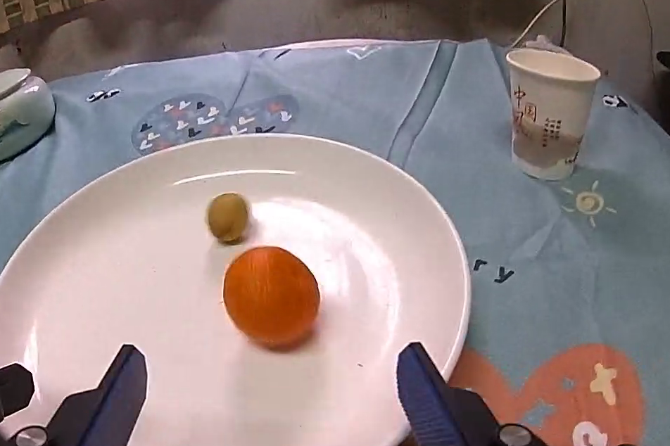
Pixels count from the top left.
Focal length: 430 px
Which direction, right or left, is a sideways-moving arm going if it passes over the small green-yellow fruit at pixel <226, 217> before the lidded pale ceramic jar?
left
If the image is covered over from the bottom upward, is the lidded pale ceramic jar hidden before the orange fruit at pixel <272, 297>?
no
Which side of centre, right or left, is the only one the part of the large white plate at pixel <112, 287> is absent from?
right
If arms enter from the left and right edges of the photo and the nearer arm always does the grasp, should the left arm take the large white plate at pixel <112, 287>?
yes
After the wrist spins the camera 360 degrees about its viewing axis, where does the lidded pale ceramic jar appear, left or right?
left
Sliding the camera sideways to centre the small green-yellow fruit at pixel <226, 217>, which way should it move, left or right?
left
